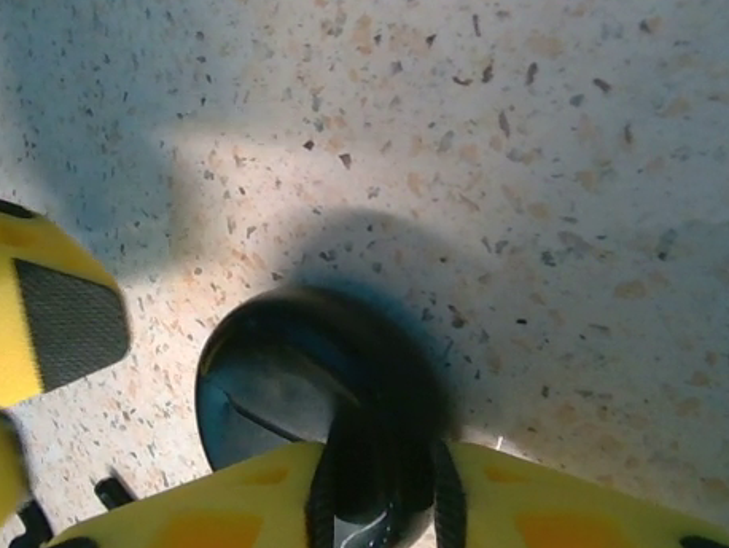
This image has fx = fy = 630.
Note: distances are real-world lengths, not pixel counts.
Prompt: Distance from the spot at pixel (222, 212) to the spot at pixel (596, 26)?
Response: 8.1 cm

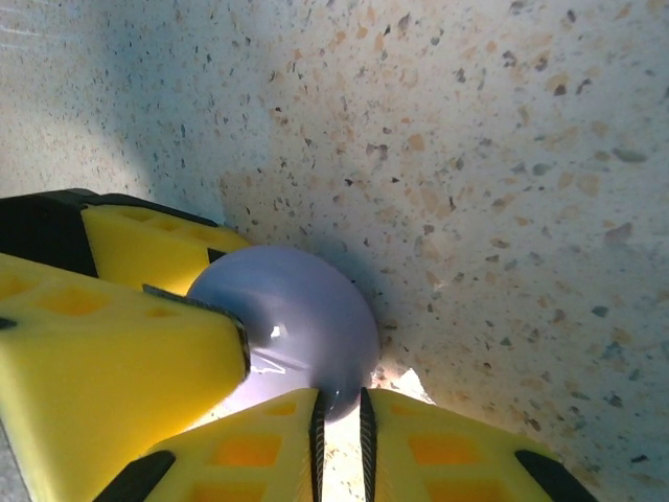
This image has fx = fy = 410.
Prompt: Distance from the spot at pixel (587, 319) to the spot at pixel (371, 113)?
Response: 5.8 cm

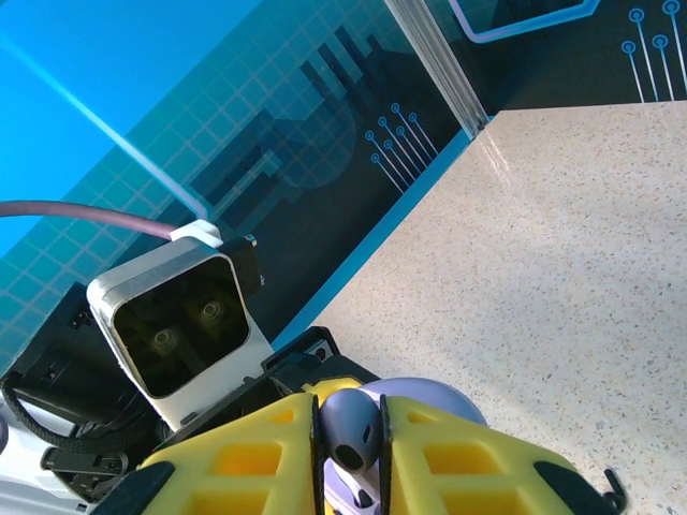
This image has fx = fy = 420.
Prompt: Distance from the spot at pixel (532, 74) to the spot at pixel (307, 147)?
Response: 39.1 cm

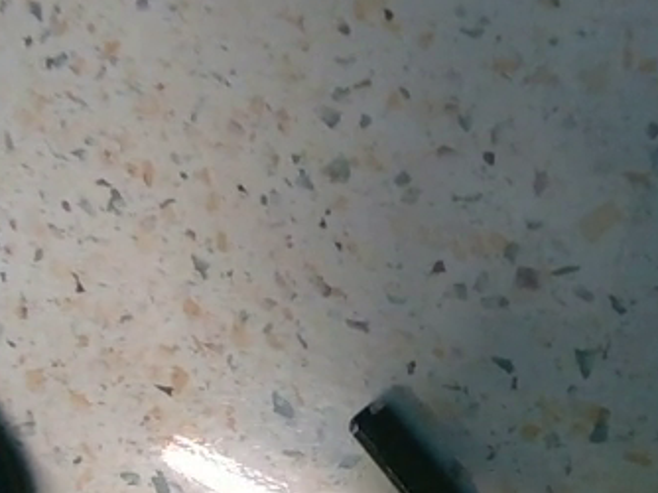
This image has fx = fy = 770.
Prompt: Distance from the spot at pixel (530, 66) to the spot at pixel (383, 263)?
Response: 3.2 cm

